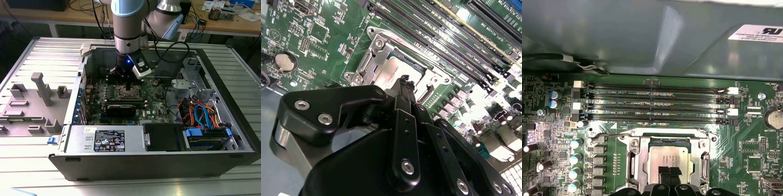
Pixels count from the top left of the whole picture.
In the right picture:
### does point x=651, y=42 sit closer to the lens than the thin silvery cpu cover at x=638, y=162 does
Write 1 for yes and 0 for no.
1

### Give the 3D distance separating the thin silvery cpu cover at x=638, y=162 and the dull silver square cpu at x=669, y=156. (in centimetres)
The distance is about 3.1 cm.

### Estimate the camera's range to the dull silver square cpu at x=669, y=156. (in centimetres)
The depth is 17.7 cm.

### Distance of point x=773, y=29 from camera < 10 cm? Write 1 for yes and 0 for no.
1

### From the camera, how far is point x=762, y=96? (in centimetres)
Its depth is about 19.1 cm.

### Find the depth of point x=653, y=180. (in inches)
Point x=653, y=180 sits about 6.9 in away.

